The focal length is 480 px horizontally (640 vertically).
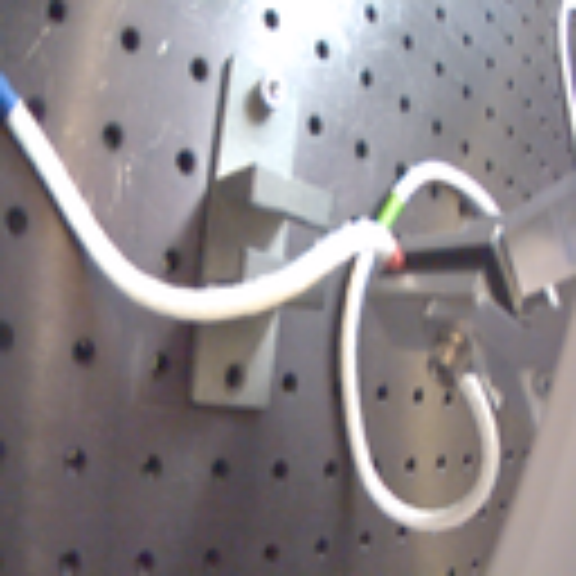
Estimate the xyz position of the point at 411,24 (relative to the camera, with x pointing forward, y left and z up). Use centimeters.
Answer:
(20.6, -5.7, 9.5)

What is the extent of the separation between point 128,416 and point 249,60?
0.095 metres

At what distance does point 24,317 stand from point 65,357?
0.57 inches

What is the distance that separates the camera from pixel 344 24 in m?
0.181

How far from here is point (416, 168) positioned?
20.0cm

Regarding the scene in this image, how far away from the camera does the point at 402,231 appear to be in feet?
0.661

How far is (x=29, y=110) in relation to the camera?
0.399 feet

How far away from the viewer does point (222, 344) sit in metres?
0.148

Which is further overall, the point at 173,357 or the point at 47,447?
the point at 173,357

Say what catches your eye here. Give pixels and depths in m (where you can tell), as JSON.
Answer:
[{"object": "cable", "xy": [213, 294]}, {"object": "fixture", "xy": [245, 272], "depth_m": 0.126}]

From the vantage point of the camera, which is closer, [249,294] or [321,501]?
[249,294]

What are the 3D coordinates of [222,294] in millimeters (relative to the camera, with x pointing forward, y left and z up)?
(119, 18, -1)

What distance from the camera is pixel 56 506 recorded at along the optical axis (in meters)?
0.120

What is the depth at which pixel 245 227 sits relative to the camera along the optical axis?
0.496 feet

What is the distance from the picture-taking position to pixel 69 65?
121 millimetres

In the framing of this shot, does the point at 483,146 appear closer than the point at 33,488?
No

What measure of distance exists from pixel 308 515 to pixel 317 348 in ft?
0.159
